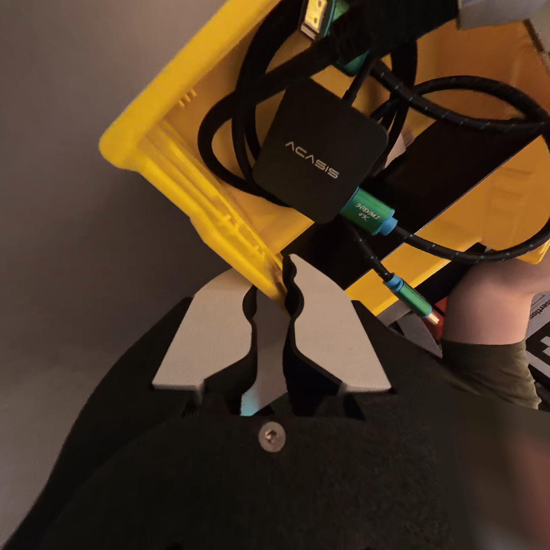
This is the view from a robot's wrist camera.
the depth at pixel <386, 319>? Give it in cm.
Roughly 43.6 cm.
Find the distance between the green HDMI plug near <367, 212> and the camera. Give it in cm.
It's roughly 14.0 cm from the lens.
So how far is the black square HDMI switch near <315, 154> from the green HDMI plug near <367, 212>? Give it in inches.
They're about 1.8 in apart.
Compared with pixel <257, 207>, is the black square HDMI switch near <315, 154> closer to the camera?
Yep
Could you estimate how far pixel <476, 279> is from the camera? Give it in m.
It's roughly 0.391 m from the lens.
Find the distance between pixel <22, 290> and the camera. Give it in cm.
The camera is 15.8 cm from pixel <22, 290>.
